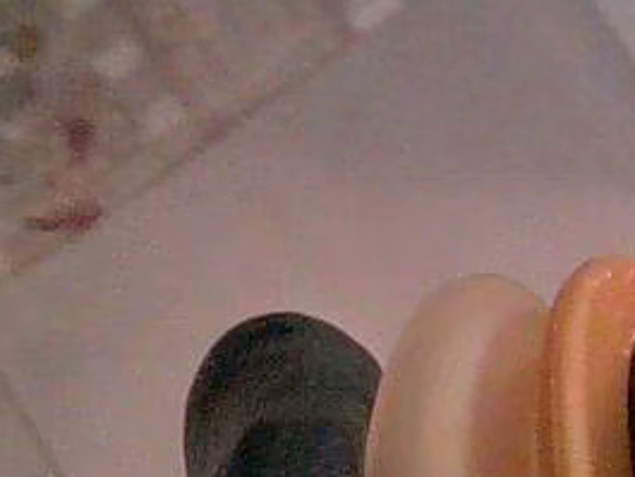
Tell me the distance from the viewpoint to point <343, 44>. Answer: 0.694m from the camera.
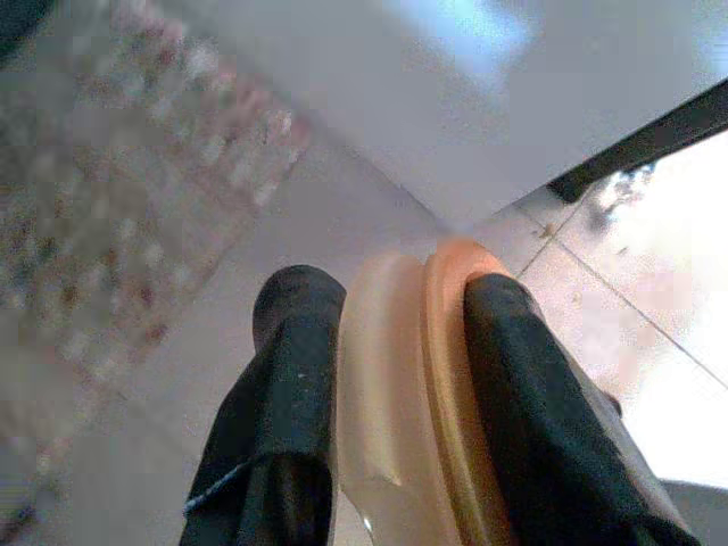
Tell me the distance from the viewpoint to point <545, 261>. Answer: 0.662m from the camera.
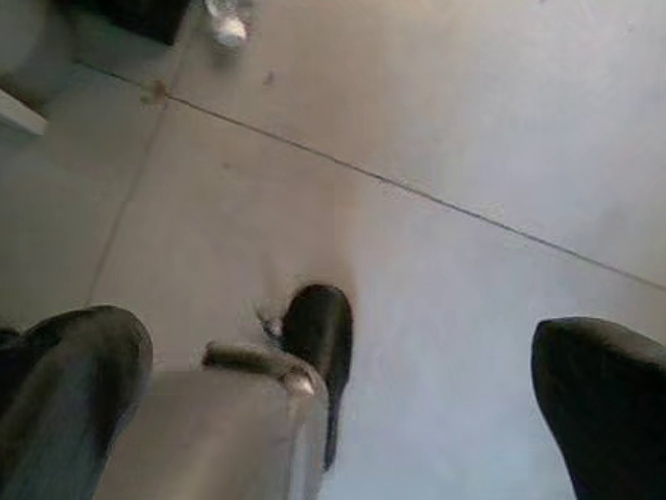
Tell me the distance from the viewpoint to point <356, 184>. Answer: 0.634m from the camera.
